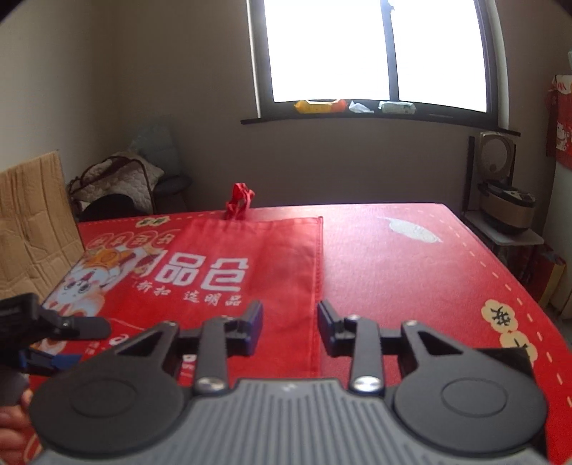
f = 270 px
- rice cooker position in the image: (507, 207)
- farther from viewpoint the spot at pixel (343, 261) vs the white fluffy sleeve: Not in view.
